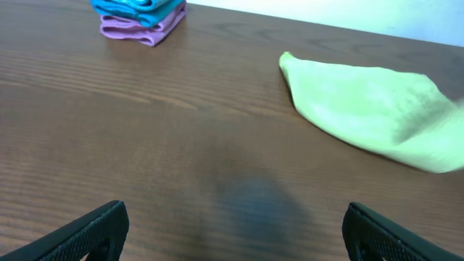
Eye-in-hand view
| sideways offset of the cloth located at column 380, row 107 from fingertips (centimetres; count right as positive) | 22.2 |
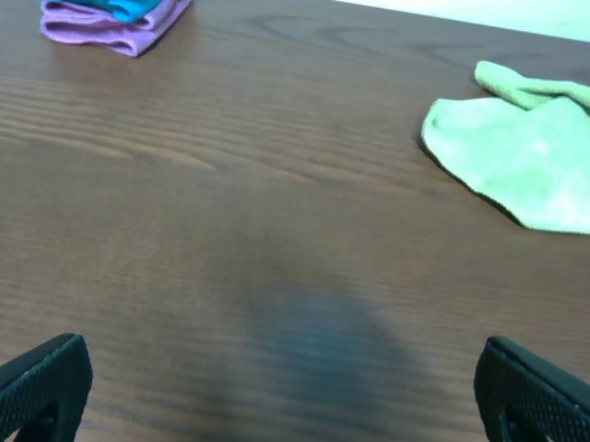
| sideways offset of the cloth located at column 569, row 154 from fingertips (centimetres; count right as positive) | 25.0 |
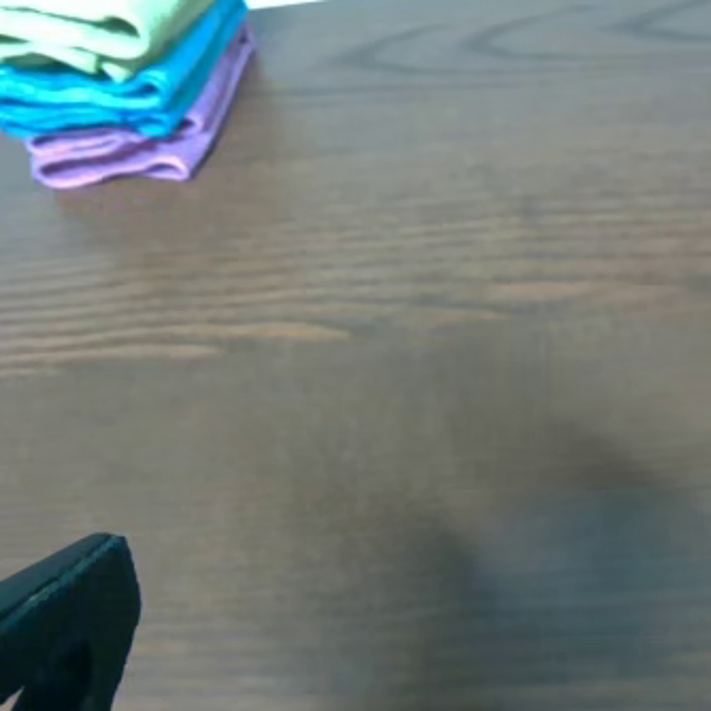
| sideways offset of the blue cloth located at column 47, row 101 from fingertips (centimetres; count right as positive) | -22.1 |
